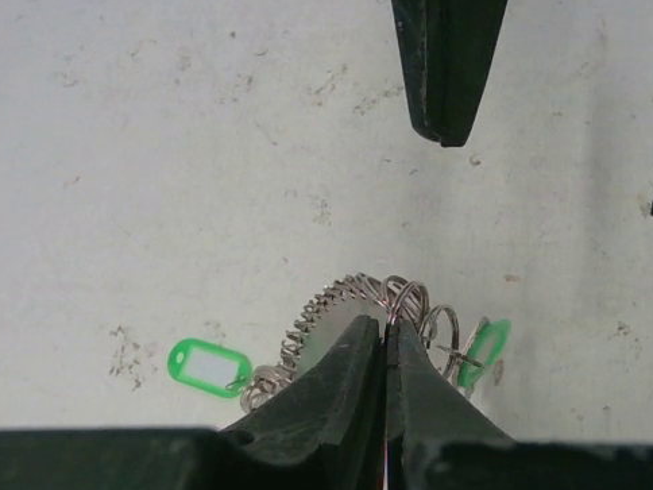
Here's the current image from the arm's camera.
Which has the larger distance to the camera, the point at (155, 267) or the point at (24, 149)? The point at (24, 149)
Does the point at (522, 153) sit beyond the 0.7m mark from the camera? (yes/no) No
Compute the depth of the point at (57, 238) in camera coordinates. About 0.371m
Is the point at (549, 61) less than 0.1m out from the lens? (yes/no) No
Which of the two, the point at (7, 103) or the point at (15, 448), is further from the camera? The point at (7, 103)
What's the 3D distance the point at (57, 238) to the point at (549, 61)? About 0.298m
